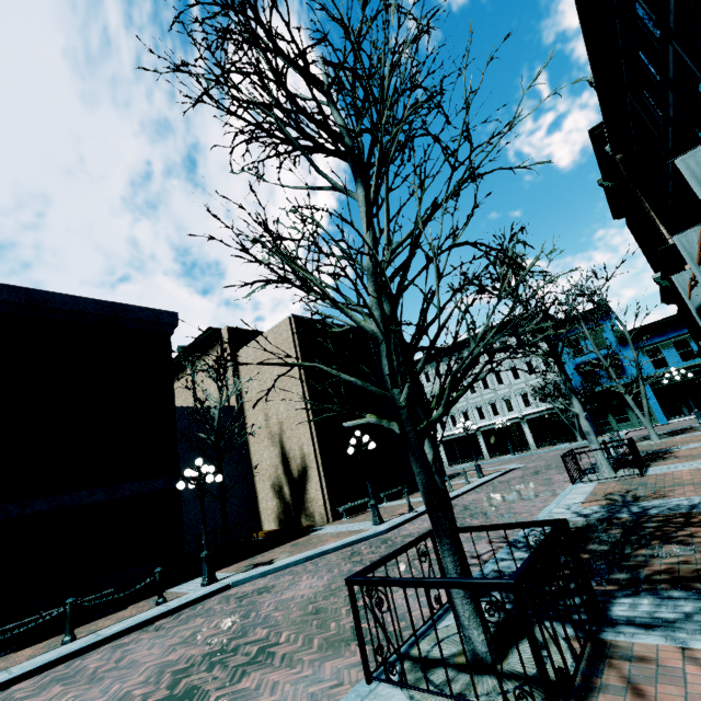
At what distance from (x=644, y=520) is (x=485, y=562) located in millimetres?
3238

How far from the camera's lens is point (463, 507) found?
13.8m

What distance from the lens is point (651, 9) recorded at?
25.6 feet

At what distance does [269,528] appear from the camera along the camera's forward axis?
20688 mm

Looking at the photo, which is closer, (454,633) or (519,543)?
(454,633)

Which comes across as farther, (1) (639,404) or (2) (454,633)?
(1) (639,404)

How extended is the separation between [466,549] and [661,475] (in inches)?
275

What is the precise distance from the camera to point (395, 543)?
1058 cm

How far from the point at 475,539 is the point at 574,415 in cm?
2733

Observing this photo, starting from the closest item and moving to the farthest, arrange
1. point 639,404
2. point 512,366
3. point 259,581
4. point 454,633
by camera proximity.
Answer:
point 454,633
point 259,581
point 639,404
point 512,366

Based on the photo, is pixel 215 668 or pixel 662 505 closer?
pixel 215 668

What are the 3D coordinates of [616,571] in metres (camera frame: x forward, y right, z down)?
(5.14, 3.89, 3.23)

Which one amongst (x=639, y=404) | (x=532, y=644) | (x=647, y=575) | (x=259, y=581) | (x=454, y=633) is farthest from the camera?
(x=639, y=404)

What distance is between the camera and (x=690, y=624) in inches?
139

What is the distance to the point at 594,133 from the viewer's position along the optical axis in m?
17.3

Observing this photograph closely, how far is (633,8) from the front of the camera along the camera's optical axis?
29.7 feet

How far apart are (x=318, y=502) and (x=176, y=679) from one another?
13233mm

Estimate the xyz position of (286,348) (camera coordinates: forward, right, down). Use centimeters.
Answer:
(2119, -387, -10)

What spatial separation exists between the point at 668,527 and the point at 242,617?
8.46m

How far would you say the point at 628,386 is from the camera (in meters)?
30.2

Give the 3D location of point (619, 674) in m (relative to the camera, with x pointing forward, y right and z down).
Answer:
(3.16, 2.42, 2.91)

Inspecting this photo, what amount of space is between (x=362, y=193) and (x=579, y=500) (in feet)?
33.7

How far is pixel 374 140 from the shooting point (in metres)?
4.24
